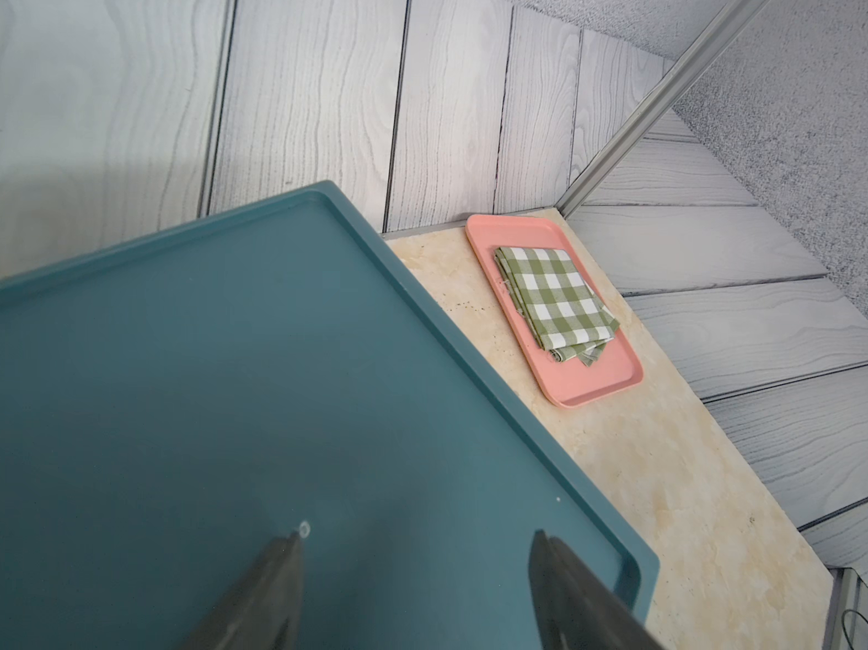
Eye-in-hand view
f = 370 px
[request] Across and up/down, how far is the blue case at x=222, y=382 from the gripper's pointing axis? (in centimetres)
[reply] Move the gripper 5.6 cm to the left and 2.7 cm up.
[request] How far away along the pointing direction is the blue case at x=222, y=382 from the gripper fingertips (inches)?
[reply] Around 1.3 in to go.
